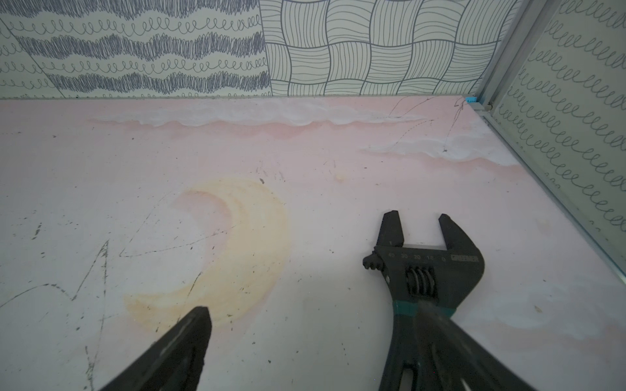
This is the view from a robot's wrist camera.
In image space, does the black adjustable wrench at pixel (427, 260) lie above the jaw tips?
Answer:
Yes.
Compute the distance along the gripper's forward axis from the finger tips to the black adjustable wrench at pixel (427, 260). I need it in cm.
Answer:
7.1 cm.
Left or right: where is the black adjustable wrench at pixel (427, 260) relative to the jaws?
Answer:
Right.
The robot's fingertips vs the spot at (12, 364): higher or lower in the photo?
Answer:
Higher.
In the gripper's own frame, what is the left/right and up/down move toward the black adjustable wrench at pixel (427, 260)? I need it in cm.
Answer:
Right: 9.2 cm and down: 3.5 cm.
